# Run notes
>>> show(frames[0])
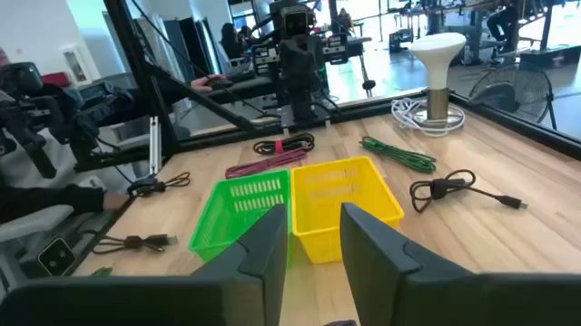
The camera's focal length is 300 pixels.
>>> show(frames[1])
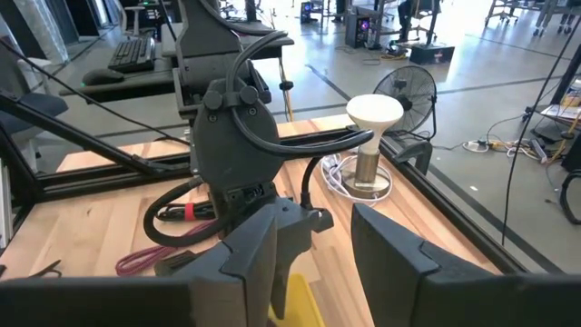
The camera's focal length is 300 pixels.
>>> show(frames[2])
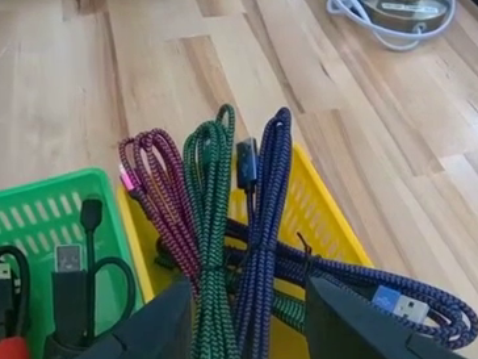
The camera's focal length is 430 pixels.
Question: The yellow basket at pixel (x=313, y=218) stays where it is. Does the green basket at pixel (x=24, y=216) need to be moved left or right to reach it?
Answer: Right.

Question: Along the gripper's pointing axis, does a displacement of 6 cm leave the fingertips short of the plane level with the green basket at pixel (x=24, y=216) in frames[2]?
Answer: Yes.

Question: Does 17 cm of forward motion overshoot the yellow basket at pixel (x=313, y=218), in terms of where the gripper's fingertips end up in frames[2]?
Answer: Yes.

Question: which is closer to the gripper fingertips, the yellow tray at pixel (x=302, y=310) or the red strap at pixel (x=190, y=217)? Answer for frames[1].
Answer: The yellow tray.

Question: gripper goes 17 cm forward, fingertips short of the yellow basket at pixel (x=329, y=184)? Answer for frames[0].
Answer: Yes.

